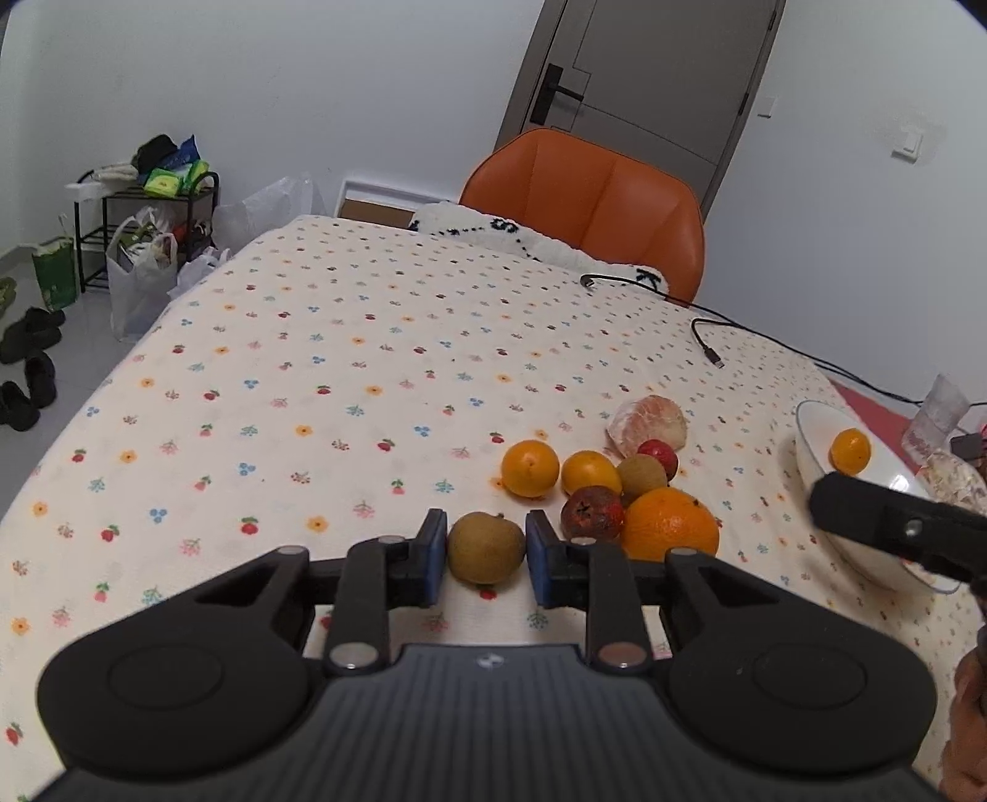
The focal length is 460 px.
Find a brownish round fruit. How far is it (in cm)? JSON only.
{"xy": [485, 546], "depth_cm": 14.6}
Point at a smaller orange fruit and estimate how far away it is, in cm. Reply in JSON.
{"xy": [851, 446], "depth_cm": 29.7}
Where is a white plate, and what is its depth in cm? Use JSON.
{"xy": [820, 421], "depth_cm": 31.9}
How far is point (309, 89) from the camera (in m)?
1.230
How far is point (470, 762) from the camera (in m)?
0.040
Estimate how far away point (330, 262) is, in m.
0.342
